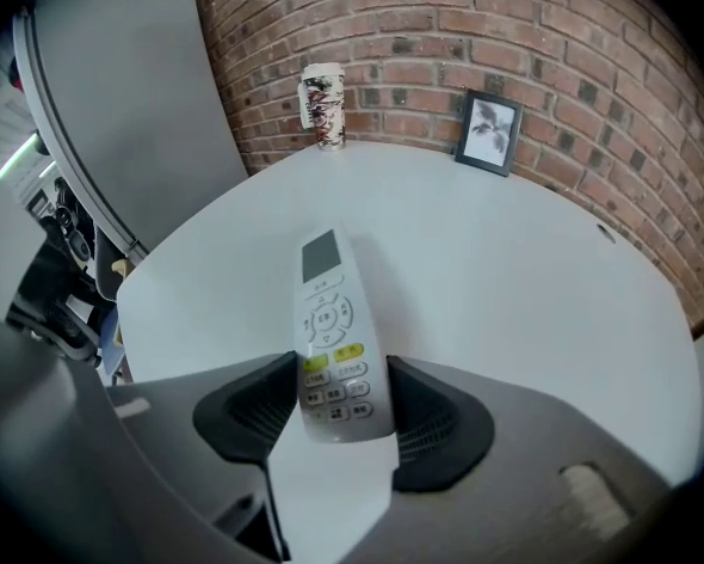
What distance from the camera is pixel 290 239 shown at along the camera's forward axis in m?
0.180

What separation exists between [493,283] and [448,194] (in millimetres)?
148

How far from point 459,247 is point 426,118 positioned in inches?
13.23

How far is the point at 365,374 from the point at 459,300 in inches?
3.88

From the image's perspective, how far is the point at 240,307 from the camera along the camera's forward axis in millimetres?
137

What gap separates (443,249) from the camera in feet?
0.535

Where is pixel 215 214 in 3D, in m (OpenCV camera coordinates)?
(-0.213, -0.103, 0.226)

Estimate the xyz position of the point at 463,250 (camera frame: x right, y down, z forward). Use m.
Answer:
(0.110, -0.030, 0.161)

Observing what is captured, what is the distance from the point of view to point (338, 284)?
10.9 cm

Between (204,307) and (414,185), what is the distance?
29.6 centimetres

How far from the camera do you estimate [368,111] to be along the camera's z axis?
32.0 centimetres

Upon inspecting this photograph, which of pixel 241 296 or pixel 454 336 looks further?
pixel 241 296

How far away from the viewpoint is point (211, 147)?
41.1 centimetres

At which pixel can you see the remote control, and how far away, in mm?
(331, 328), 98 mm

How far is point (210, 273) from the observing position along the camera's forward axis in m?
0.160

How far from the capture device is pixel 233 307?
0.137m

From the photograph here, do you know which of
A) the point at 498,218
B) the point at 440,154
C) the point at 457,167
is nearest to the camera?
the point at 498,218

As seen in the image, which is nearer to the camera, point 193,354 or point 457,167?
point 193,354
